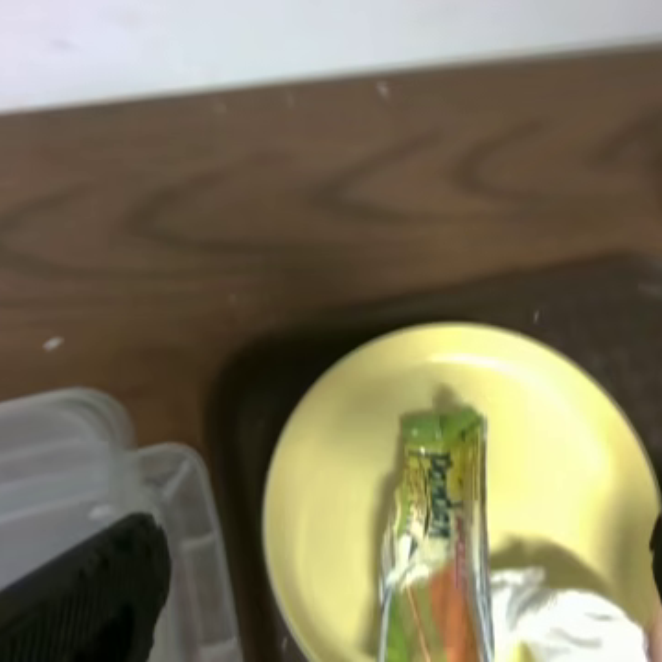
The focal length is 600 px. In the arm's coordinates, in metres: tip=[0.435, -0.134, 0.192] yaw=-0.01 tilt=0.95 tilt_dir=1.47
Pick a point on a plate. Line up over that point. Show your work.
Plate: at (572, 480)
Spot straight below the gripper: (347, 611)
Error right in the picture ~ 0.110 m
Error up in the picture ~ 0.061 m
Picture right, in the arm's axes = (cos(yaw), sin(yaw)) = (cos(-0.01), sin(-0.01)) = (1.000, -0.010)
Picture up, in the arm's axes = (-sin(yaw), cos(yaw)) = (0.010, 1.000)
Move = error right * picture right + error up * picture up = 0.110 * (1.000, -0.010) + 0.061 * (0.010, 1.000) = (0.111, 0.060) m
Target = tip + move = (0.435, -0.134) + (0.111, 0.060) = (0.546, -0.074) m
Length of the move = sqrt(0.111**2 + 0.060**2) = 0.126 m
Lined up before moving (within 0.02 m)? 0.126 >= 0.02, so no
